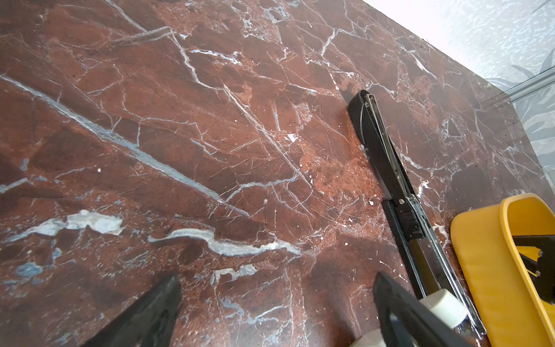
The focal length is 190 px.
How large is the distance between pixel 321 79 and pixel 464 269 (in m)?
0.308

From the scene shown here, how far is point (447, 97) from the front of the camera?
423mm

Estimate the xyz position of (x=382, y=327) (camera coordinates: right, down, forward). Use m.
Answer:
(0.047, 0.064, 0.086)

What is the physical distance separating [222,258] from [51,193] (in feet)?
0.403

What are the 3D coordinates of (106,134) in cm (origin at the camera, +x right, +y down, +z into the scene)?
(-13.5, -2.8, 15.4)

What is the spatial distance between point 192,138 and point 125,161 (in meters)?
0.053

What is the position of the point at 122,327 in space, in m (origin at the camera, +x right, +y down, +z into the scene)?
(-0.050, 0.047, 0.063)

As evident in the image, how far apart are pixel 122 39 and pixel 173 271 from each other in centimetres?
20.2

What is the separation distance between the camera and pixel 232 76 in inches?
8.62

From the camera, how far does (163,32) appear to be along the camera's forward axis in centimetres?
20.3

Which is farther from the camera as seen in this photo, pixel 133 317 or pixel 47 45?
pixel 47 45

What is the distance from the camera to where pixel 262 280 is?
0.165 metres

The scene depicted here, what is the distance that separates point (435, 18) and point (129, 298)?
0.728 m

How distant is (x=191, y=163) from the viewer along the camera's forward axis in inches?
6.80

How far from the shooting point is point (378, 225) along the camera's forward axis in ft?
0.765

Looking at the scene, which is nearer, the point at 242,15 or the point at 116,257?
the point at 116,257

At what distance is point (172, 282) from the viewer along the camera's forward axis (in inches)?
3.49

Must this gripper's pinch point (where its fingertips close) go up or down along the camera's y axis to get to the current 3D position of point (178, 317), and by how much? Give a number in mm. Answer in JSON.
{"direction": "down", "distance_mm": 44}

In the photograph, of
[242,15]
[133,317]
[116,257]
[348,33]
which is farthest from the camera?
[348,33]

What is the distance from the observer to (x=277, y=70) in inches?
9.83

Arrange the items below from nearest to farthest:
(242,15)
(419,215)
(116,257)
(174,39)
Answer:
1. (116,257)
2. (174,39)
3. (419,215)
4. (242,15)

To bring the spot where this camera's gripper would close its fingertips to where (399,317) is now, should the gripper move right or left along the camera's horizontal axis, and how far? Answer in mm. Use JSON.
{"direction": "right", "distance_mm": 48}

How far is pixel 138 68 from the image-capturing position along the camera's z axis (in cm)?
18.1

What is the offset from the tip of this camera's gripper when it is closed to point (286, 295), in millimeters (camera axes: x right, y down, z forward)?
(9, 49, 74)

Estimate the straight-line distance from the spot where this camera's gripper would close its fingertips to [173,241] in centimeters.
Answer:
9.6

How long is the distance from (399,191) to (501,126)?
518 millimetres
